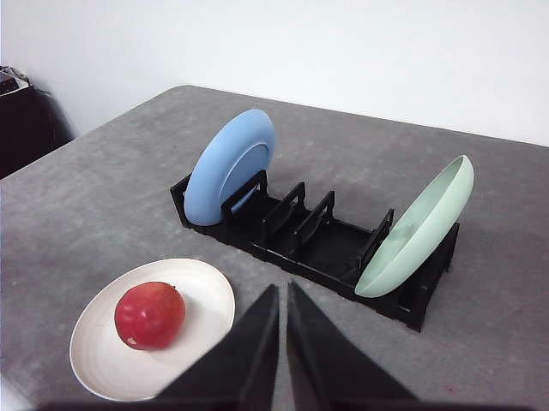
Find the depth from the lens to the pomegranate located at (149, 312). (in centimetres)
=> Approximately 43.5 centimetres.
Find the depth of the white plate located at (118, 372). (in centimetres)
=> Approximately 45.4 centimetres.
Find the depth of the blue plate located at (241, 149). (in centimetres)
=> Approximately 52.8 centimetres.
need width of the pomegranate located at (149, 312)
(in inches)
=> My estimate is 3.1 inches.
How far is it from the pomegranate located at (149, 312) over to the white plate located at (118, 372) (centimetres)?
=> It comes to 8.8 centimetres.
